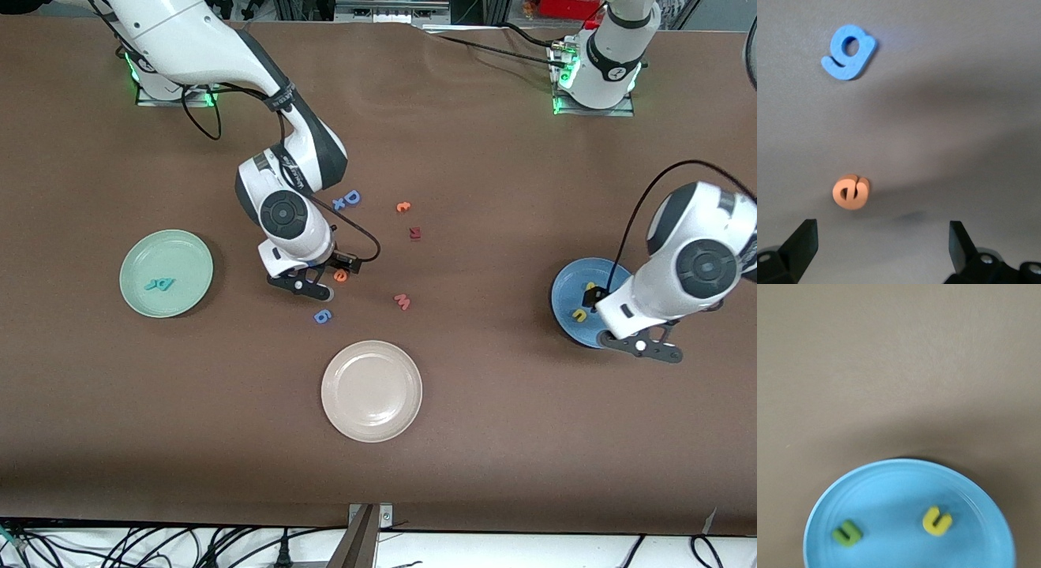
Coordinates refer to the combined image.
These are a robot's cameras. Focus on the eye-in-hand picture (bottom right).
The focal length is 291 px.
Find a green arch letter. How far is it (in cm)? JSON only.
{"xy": [847, 533], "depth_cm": 28.9}
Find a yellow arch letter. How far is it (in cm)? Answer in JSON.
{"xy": [938, 521], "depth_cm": 27.4}
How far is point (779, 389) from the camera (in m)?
0.267
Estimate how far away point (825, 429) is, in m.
0.272
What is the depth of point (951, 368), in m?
0.248
